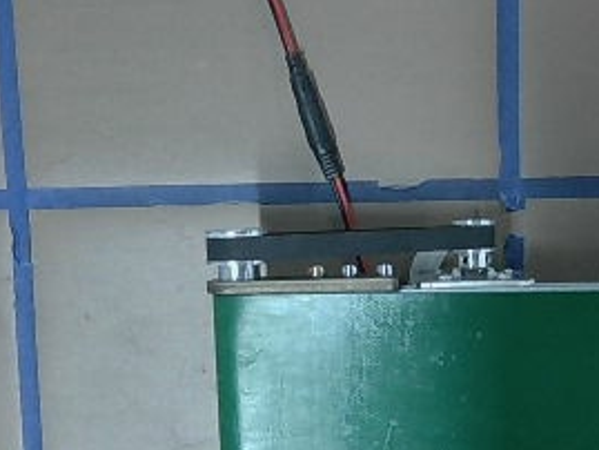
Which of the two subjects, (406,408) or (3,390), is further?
(3,390)

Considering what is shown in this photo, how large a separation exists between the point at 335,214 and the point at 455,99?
0.259 feet

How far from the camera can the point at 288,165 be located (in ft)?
1.642

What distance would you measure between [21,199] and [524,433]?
27.0 centimetres

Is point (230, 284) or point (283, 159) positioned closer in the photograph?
point (230, 284)

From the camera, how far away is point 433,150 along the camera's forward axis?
0.490 meters

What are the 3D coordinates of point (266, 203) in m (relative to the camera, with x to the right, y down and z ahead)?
(-0.016, -0.010, 0.504)

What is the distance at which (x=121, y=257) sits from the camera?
51.5cm

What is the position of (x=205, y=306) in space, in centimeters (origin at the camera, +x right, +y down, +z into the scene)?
(-4.6, 4.0, 51.0)

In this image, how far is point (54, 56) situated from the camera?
514mm

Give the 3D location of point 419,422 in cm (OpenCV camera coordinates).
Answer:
(5.0, 8.3, 42.5)

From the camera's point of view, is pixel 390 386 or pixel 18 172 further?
pixel 18 172

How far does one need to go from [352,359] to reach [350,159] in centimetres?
11.1

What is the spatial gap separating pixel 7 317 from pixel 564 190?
281mm

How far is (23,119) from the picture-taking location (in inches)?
20.41

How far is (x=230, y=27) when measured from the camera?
1.644 ft

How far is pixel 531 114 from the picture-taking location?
0.483m

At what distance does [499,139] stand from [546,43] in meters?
0.048

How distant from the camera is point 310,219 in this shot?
1.643 ft

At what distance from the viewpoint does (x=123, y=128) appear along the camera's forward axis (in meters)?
0.511

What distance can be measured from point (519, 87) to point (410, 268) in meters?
0.101
